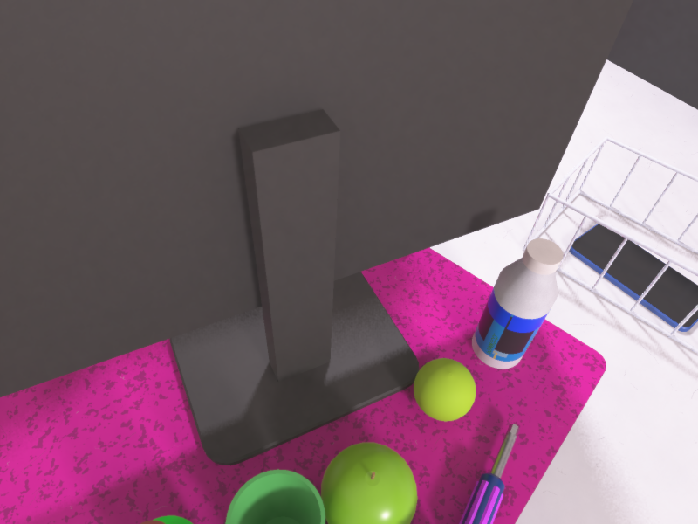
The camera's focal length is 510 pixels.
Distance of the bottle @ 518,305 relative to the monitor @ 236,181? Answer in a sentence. The Euclidean distance from the monitor @ 236,181 to the bottle @ 518,305 measures 26.6 cm.
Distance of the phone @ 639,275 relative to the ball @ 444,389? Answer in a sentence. The Euclidean distance from the ball @ 444,389 to the phone @ 639,275 measures 32.3 cm.
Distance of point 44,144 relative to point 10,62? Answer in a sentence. The Euclidean distance from point 10,62 to point 44,144 measures 4.3 cm.
